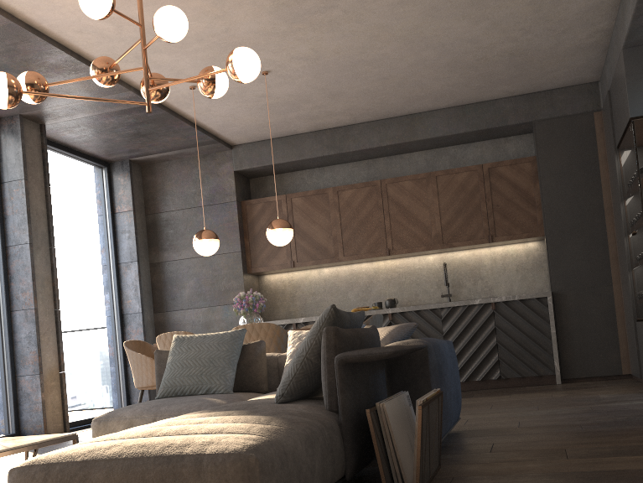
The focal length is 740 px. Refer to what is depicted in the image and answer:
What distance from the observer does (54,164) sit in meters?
7.90

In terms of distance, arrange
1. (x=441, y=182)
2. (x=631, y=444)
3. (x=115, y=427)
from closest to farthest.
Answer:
(x=631, y=444) → (x=115, y=427) → (x=441, y=182)

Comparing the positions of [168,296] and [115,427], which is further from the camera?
[168,296]

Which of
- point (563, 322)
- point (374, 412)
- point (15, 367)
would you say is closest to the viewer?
point (374, 412)

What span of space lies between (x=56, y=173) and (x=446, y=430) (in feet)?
18.3

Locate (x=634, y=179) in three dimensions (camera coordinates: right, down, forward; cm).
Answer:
(258, -50, 616)

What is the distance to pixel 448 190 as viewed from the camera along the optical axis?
8.22 metres

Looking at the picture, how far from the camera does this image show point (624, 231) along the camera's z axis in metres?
6.87

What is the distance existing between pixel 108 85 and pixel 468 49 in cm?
322

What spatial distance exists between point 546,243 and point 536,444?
428 cm

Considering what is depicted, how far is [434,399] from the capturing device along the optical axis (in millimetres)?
3085

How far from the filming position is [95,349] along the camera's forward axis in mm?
8082

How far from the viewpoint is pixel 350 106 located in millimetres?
7853

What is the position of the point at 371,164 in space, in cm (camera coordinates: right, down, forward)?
(59, -89, 885)

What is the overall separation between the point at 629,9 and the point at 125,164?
222 inches

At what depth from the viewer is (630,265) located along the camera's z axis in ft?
22.3

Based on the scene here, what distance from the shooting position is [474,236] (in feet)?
26.5

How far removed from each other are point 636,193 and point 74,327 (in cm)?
560

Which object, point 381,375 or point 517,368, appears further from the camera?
point 517,368

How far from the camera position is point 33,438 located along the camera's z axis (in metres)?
3.29

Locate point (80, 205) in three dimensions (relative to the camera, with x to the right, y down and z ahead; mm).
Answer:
(-2652, -384, 8239)

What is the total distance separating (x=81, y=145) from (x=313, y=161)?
8.37 ft

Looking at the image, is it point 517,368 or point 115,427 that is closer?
point 115,427
